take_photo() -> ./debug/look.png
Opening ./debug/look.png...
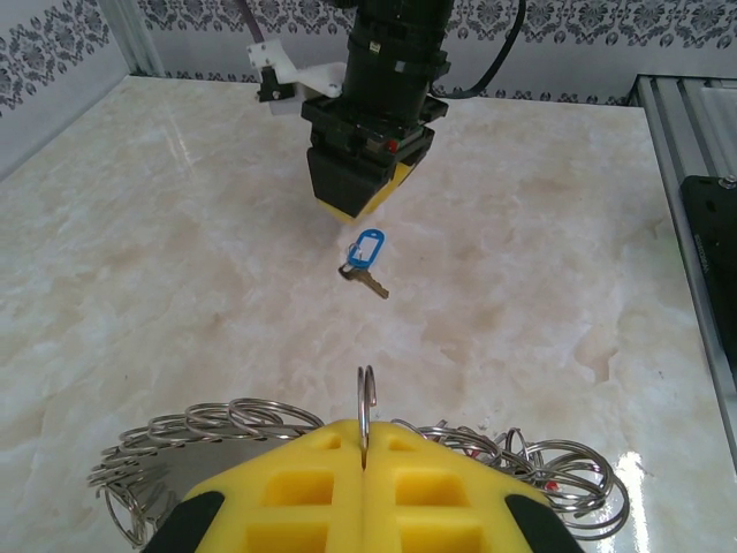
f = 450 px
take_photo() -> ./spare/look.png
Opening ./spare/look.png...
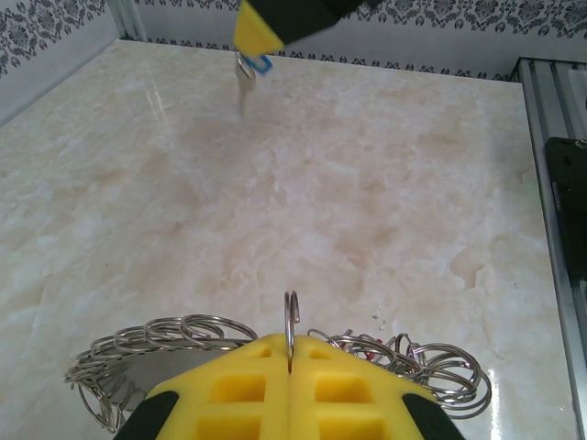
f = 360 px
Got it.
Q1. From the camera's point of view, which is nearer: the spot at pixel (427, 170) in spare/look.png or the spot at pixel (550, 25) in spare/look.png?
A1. the spot at pixel (427, 170) in spare/look.png

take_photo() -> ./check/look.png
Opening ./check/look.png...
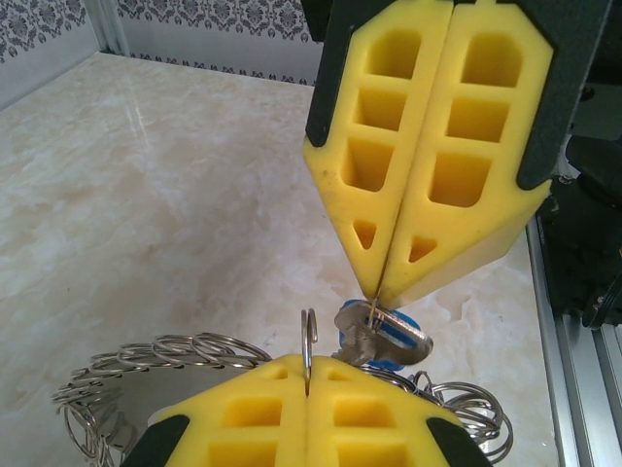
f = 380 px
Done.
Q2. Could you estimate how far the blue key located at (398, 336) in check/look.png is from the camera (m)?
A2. 0.096 m

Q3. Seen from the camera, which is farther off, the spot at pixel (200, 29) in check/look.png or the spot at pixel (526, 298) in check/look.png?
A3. the spot at pixel (200, 29) in check/look.png

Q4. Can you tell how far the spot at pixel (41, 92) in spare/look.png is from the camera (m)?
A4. 0.583 m

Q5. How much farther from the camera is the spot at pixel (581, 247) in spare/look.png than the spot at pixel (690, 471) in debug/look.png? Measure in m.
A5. 0.062 m

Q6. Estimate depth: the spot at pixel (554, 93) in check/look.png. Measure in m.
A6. 0.069 m

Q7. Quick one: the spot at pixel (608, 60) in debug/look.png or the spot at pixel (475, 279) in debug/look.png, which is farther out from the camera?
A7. the spot at pixel (608, 60) in debug/look.png

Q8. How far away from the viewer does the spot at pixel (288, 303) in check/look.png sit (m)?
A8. 0.334 m

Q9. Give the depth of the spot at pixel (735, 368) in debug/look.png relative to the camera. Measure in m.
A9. 0.303 m

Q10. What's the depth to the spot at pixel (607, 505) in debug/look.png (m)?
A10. 0.256 m

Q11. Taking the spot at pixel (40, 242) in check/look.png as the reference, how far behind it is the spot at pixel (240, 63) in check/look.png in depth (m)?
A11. 0.333 m

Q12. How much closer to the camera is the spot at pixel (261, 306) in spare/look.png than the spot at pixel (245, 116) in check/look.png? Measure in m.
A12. 0.231 m

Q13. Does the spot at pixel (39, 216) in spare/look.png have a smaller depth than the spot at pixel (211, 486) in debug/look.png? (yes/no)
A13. no

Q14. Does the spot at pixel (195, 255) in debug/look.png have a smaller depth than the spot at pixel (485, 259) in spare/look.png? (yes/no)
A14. no

